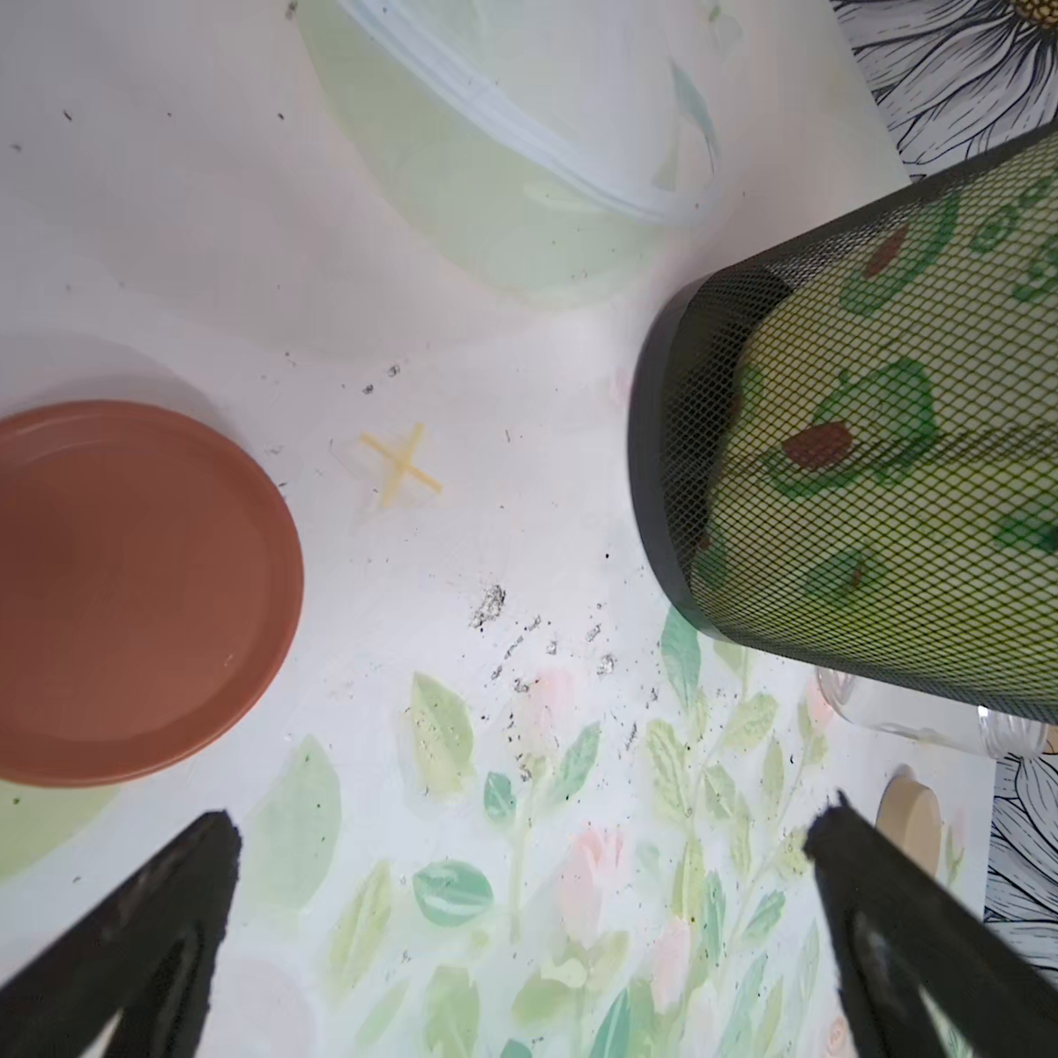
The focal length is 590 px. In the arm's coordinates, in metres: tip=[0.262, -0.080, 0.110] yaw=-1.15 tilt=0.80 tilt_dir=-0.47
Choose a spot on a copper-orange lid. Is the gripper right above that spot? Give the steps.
Copper-orange lid: pixel (85, 582)
Going straight down, the gripper lands at: (313, 694)
Gap right in the image ~ -0.055 m
Gap up in the image ~ 0.037 m
Image right, in the arm's axes = (cos(yaw), sin(yaw)) = (cos(-1.15), sin(-1.15)) = (0.408, -0.913)
Image up, in the arm's axes = (-sin(yaw), cos(yaw)) = (0.913, 0.408)
Move = gap right * image right + gap up * image up = -0.055 * (0.408, -0.913) + 0.037 * (0.913, 0.408) = (0.011, 0.065) m
Goal = tip + move = (0.262, -0.080) + (0.011, 0.065) = (0.273, -0.015) m
Length of the move = sqrt(0.011**2 + 0.065**2) = 0.066 m
Lined up (within 0.02 m)? 0.066 >= 0.02, so no
